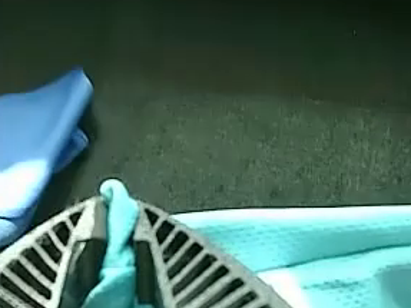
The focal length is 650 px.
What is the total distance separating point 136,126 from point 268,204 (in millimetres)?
103

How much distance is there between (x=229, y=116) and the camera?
446 mm

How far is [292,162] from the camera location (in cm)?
43.1

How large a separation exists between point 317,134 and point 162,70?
0.382 feet

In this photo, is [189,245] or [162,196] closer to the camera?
[189,245]

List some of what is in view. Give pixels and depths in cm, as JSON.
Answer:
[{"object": "soft blue folded cloth", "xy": [22, 147], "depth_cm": 41.6}, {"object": "black table covering", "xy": [301, 82], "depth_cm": 45.9}]

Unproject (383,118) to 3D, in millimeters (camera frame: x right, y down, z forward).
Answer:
(120, -24, 447)

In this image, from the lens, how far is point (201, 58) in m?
0.467

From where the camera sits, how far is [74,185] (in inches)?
16.49

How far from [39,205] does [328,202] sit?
0.603 feet

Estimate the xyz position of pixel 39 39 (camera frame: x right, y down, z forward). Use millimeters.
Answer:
(-122, -84, 469)

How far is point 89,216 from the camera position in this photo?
0.428ft

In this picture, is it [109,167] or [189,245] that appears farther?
[109,167]

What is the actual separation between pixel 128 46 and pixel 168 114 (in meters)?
0.064

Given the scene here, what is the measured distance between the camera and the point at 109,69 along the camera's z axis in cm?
46.0

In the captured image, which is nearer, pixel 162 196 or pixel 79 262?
pixel 79 262

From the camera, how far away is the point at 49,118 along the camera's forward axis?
427 mm

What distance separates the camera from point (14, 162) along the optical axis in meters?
0.409
